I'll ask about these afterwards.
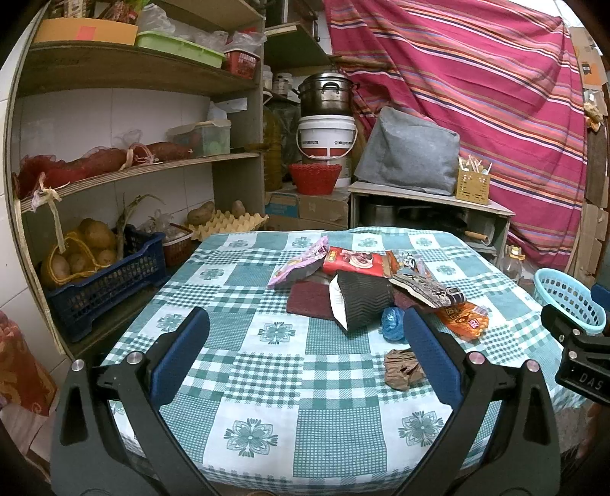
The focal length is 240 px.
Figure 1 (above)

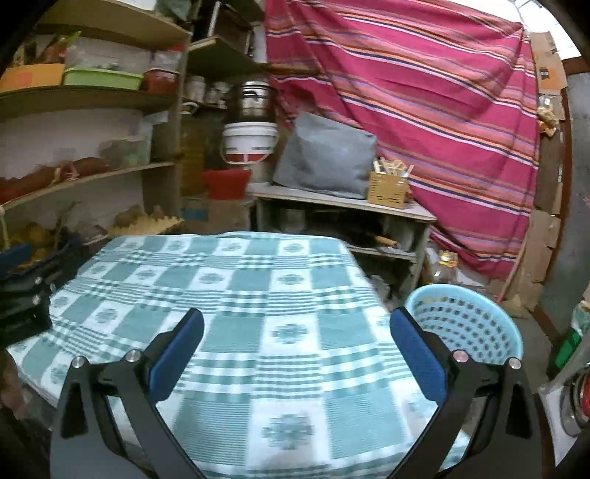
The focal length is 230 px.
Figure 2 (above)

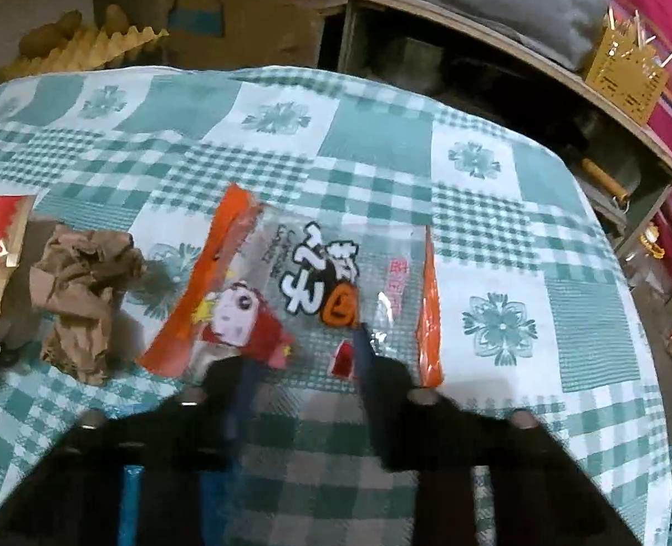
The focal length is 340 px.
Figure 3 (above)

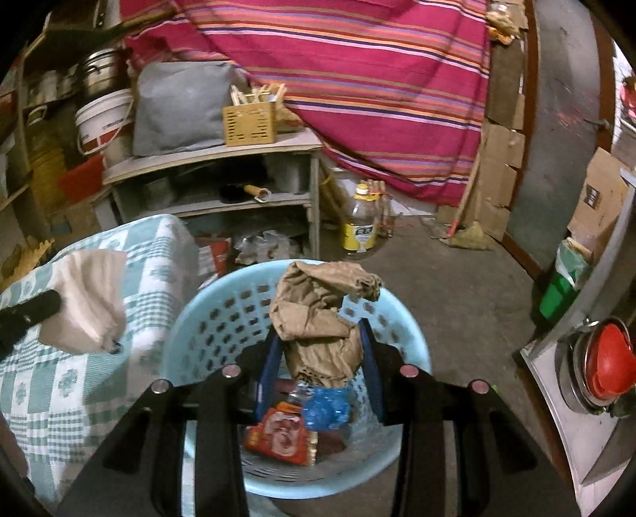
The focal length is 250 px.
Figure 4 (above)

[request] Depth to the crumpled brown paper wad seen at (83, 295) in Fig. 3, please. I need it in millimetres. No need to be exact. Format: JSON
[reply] {"answer_mm": 105}
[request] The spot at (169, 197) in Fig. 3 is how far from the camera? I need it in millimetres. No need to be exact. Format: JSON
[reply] {"answer_mm": 171}
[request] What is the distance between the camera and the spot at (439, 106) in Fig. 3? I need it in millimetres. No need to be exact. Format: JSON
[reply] {"answer_mm": 274}
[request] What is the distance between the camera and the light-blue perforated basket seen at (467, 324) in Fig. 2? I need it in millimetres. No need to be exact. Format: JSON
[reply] {"answer_mm": 369}
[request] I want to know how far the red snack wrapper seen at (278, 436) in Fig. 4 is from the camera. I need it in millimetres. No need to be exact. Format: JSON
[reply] {"answer_mm": 259}
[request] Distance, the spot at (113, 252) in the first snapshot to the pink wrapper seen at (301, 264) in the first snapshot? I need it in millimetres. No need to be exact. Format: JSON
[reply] {"answer_mm": 489}
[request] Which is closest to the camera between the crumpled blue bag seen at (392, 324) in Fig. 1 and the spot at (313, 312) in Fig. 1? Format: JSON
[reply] {"answer": "crumpled blue bag seen at (392, 324) in Fig. 1"}
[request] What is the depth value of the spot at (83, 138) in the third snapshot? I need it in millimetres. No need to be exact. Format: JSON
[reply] {"answer_mm": 191}
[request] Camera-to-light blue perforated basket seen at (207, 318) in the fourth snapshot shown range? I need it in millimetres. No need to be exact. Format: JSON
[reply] {"answer_mm": 249}
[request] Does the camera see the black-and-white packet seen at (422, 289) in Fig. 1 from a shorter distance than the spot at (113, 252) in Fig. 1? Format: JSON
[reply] {"answer": true}
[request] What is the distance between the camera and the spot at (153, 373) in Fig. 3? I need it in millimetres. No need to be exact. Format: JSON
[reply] {"answer_mm": 116}
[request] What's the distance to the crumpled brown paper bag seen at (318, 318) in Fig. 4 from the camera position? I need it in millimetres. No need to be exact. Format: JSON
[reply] {"answer_mm": 115}
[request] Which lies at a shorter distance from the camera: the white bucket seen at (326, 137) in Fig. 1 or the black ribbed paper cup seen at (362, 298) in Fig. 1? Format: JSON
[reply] {"answer": "black ribbed paper cup"}
